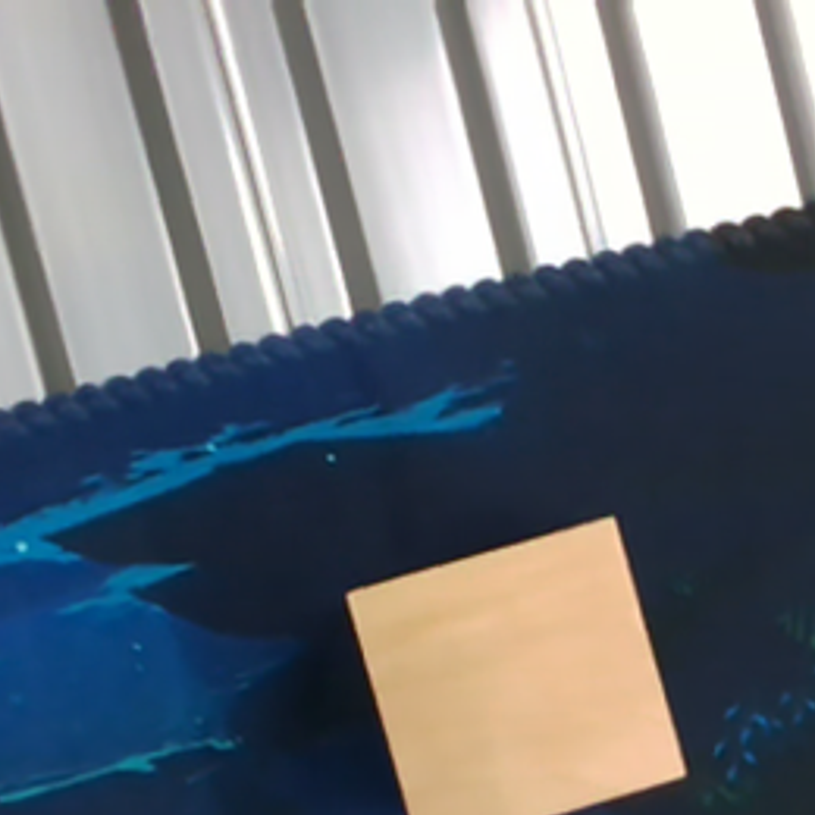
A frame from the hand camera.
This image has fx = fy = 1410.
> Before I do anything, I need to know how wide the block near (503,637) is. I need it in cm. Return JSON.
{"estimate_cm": 6.0}
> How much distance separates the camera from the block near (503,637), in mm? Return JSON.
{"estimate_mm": 305}
